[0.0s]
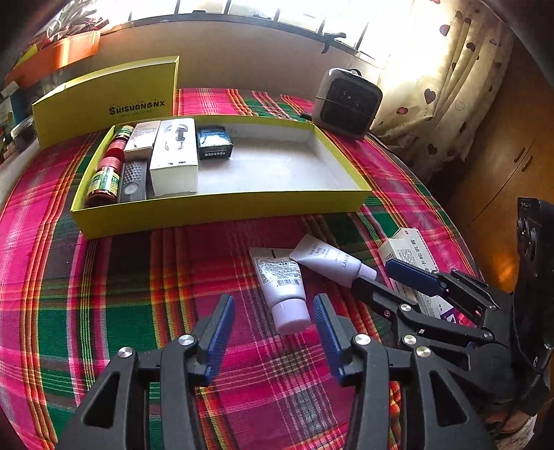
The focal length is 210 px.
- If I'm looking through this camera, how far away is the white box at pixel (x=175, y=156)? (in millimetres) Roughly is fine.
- The white box at pixel (x=175, y=156) lies at roughly 157mm from the camera.
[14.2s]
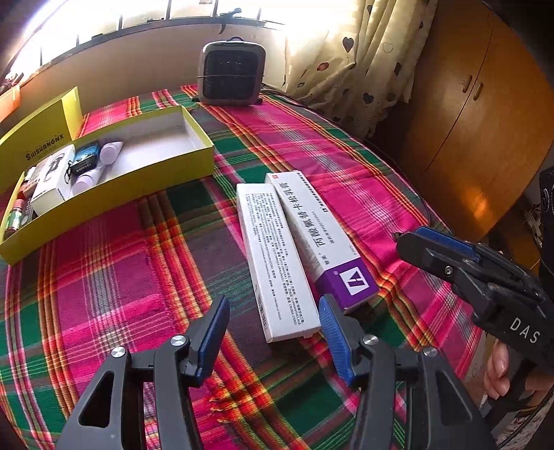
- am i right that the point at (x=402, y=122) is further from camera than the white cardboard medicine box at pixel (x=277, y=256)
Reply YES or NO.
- YES
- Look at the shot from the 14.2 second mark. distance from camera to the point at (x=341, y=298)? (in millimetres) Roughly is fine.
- The distance from the camera to the point at (x=341, y=298) is 129mm.
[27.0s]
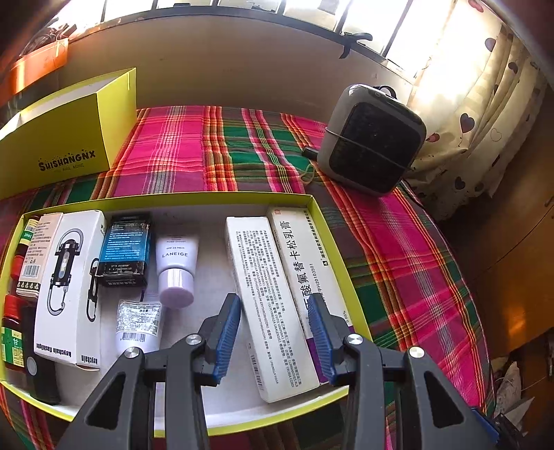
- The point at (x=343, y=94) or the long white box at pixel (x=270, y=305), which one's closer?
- Of the point at (x=343, y=94) and the long white box at pixel (x=270, y=305), the one nearer the lens is the long white box at pixel (x=270, y=305).
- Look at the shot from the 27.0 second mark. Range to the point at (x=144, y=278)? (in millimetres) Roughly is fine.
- The point at (x=144, y=278) is at a depth of 117mm.
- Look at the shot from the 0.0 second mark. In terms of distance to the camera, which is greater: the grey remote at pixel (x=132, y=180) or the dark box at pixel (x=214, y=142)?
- Of the grey remote at pixel (x=132, y=180) and the dark box at pixel (x=214, y=142), the more remote from the camera is the dark box.
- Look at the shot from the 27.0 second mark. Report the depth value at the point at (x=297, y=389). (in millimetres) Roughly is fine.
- The point at (x=297, y=389) has a depth from the camera of 96mm.
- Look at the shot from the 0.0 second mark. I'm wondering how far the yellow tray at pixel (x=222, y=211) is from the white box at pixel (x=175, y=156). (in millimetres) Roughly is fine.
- Between the white box at pixel (x=175, y=156) and the yellow tray at pixel (x=222, y=211), the distance is 67mm.
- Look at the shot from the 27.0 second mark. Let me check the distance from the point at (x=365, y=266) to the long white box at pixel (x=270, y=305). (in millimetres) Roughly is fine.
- Going straight from the point at (x=365, y=266) to the long white box at pixel (x=270, y=305) covers 116mm.
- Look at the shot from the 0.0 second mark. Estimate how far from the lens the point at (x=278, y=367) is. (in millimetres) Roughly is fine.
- The range from the camera to the point at (x=278, y=367) is 119mm.
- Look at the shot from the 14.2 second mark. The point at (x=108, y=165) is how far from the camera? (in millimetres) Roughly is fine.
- The image puts the point at (x=108, y=165) at a depth of 186mm.
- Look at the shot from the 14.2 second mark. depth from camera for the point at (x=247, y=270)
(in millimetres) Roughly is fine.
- The distance between the camera and the point at (x=247, y=270) comes out to 153mm.
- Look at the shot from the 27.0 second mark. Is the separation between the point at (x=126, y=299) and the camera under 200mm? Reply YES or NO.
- YES
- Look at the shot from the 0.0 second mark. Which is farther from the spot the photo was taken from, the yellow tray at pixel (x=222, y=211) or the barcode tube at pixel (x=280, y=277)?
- Of the pair the yellow tray at pixel (x=222, y=211) and the barcode tube at pixel (x=280, y=277), the one farther out is the yellow tray.
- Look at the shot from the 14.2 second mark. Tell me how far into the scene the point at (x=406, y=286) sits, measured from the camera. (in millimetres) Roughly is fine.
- Along the camera's viewing axis, the point at (x=406, y=286) is 169mm out.
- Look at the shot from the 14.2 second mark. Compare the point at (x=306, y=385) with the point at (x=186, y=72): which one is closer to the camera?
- Between the point at (x=306, y=385) and the point at (x=186, y=72), the one closer to the camera is the point at (x=306, y=385).
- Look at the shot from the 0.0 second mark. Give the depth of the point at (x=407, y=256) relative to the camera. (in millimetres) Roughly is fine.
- The point at (x=407, y=256) lies at roughly 180mm from the camera.
